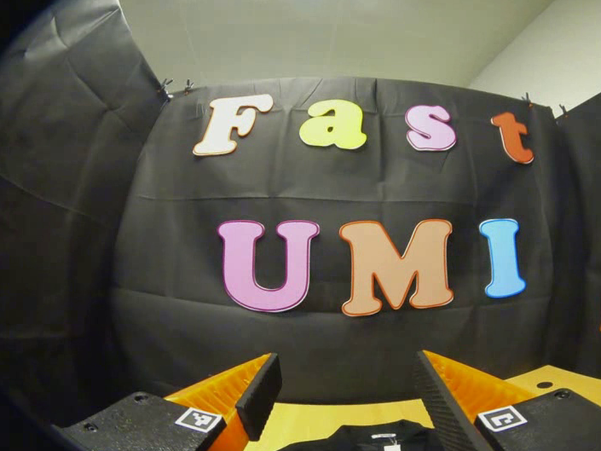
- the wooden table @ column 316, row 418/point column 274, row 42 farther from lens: Point column 274, row 42
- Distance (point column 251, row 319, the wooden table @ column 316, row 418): 35.8 cm
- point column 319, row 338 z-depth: 65.6 cm
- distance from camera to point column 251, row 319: 68.9 cm
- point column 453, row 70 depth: 179.0 cm
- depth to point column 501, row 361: 54.2 cm
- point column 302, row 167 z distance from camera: 81.6 cm
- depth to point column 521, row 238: 62.4 cm
